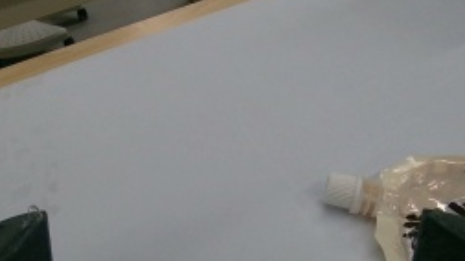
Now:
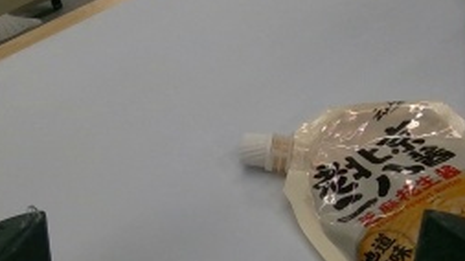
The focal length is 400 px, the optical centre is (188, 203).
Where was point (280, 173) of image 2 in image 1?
[364, 217]
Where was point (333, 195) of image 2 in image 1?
hidden
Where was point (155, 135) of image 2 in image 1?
[226, 162]
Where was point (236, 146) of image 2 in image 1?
[313, 183]
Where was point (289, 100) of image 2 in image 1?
[365, 142]
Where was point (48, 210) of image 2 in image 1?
[116, 228]
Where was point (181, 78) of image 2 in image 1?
[249, 107]
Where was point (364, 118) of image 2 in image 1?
[455, 171]
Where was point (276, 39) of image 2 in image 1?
[345, 80]
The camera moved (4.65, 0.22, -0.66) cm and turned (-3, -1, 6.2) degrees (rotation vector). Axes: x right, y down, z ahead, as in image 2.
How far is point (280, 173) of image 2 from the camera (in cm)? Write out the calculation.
Match in image 1: (364, 217)
Lens distortion: small
Corrected for the turn = (364, 217) rotated by (3, 1, -6.2) degrees = (372, 176)
Disparity in x = 372 - 280 = 92 px
Pixels from centre = 372 - 188 = 184 px
Depth = (focal length * move right - pixels from centre * move ahead) / disparity = (400 * 4.65 - 184 * (-0.66)) / 92 = (1860 - (-121.44)) / 92 = 1981.44 / 92 = 21.5 cm
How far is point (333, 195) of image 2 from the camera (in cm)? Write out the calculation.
Match in image 1: hidden, so can't triangulate
Depth by eye: about 19.3 cm
